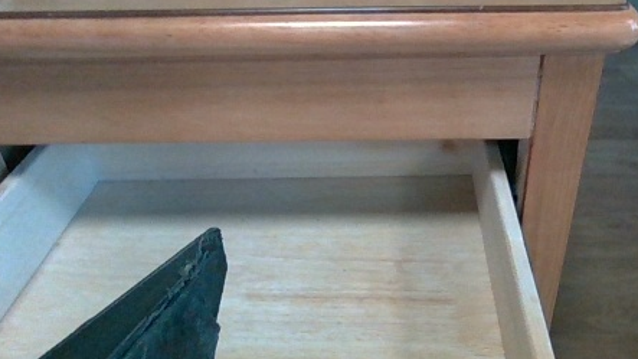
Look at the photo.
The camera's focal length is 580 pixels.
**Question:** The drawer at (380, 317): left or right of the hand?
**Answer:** left

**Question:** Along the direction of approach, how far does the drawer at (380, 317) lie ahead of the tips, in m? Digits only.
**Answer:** 0.184

